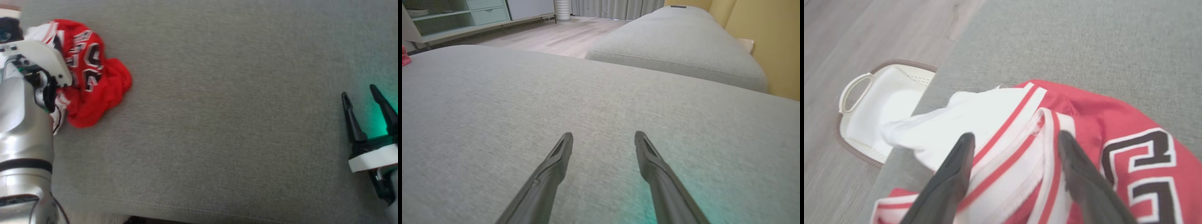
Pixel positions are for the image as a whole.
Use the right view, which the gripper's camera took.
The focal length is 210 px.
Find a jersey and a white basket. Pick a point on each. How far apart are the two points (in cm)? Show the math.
Jersey: at (1093, 127), depth ≈ 11.3 cm
White basket: at (869, 106), depth ≈ 52.5 cm
Gap in the image plane ≈ 41.4 cm
Depth gap = 52.5 - 11.3 = 41.2 cm
Total distance = √(gap in the image plane² + depth gap²) = √(41.4² + 41.2²) = 58.4 cm
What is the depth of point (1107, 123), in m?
0.12
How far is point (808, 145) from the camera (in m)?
0.65
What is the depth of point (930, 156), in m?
0.13
